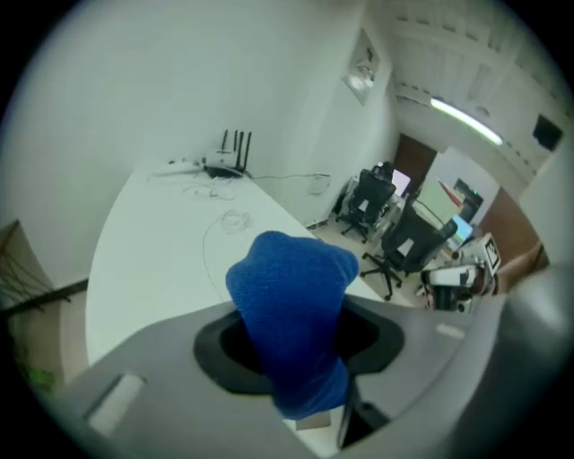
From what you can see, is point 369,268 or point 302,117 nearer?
point 302,117

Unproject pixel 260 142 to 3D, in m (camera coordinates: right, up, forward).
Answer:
(-0.209, 0.582, 0.813)

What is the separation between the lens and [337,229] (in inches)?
75.96

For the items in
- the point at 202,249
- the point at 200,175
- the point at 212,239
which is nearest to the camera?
the point at 202,249

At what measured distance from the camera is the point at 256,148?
0.83 meters

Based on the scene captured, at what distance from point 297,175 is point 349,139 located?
67.6 centimetres

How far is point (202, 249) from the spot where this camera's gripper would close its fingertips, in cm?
26.5

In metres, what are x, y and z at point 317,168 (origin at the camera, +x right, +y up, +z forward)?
(0.217, 0.509, 1.082)

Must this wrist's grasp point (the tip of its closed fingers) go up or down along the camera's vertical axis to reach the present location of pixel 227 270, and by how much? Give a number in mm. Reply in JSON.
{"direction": "down", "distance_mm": 35}

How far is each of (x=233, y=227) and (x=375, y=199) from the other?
1.63m

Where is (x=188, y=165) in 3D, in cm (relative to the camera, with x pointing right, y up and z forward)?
(-50.0, 30.5, 53.0)

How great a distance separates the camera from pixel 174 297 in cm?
17.5

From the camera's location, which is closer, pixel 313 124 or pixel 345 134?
pixel 313 124

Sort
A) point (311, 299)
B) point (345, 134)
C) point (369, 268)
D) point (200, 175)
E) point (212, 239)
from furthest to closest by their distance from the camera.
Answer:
point (369, 268) > point (345, 134) > point (200, 175) > point (212, 239) > point (311, 299)

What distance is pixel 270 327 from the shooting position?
7.0 centimetres

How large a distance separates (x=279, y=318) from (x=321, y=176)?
1.28 meters

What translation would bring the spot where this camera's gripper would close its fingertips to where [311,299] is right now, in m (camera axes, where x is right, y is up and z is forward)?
(0.004, 0.010, -0.035)

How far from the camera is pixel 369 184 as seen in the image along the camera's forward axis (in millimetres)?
1441

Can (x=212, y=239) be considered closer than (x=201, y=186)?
Yes

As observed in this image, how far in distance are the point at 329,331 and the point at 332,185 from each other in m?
1.52

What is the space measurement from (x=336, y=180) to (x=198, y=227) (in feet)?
4.77

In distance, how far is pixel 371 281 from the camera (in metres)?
1.34

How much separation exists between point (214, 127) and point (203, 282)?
79.0 cm

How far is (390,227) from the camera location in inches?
47.35

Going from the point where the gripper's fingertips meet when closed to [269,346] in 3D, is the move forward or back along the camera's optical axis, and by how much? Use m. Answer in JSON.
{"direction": "back", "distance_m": 0.042}

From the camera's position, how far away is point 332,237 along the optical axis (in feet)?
5.79

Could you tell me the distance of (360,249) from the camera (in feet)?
5.57
